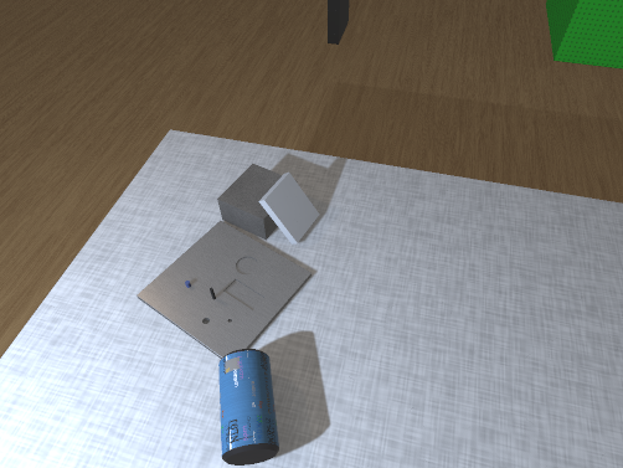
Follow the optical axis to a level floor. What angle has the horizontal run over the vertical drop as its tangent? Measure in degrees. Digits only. 40
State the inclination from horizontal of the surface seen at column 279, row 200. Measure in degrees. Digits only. 51
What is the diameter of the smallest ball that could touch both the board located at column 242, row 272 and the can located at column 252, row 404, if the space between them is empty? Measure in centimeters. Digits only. 0.7
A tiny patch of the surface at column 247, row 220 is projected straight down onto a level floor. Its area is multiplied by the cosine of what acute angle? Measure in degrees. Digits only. 89
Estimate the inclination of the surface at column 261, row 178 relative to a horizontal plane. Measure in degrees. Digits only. 0
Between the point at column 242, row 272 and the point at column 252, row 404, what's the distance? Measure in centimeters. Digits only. 24.1
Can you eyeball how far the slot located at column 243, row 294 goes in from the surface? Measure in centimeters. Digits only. 0.3
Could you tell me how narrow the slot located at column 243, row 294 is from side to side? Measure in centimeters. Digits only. 2.8
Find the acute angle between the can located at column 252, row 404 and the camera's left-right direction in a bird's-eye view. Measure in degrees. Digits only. 81
